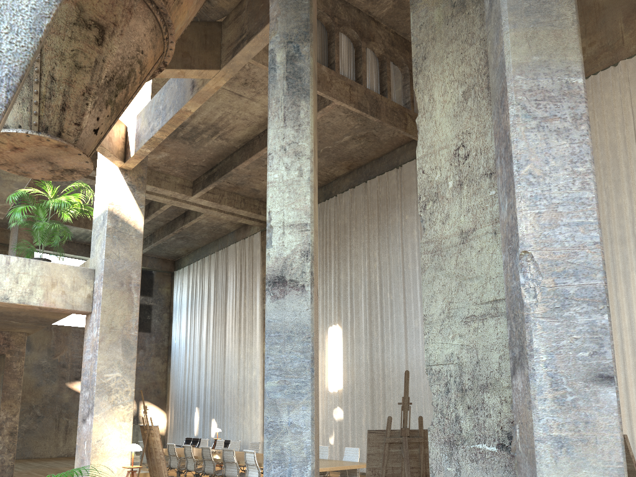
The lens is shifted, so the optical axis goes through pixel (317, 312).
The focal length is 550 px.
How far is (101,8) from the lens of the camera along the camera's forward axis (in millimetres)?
3963

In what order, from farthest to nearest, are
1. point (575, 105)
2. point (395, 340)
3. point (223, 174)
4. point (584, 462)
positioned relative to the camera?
point (223, 174)
point (395, 340)
point (575, 105)
point (584, 462)

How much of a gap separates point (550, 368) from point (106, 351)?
7.53 metres

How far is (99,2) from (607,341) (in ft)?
13.2

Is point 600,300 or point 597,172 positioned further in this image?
point 597,172

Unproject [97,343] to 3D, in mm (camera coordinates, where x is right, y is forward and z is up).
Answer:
(-3359, 8327, -480)

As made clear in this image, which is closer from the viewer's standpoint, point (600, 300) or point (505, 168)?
point (600, 300)

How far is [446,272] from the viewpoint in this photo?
3.45 metres

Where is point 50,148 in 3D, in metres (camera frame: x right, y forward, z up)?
(-2.00, 4.09, 1.23)

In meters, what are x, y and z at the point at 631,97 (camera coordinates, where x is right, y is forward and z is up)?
(6.20, 10.81, 4.25)

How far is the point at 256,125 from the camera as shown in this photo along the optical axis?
48.3 feet

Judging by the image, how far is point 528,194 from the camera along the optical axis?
224 centimetres

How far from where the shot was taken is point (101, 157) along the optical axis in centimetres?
929

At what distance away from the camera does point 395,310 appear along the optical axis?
15076mm

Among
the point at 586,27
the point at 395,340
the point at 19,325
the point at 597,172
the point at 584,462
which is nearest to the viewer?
the point at 584,462

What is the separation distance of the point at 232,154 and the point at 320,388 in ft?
25.0

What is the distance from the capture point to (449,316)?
3401mm

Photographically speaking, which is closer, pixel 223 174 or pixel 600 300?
pixel 600 300

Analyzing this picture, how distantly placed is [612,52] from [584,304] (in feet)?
38.9

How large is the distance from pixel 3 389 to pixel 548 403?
14.8m

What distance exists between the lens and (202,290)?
79.8 ft

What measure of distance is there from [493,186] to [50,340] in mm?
23877

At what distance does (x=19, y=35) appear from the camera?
4.57 feet
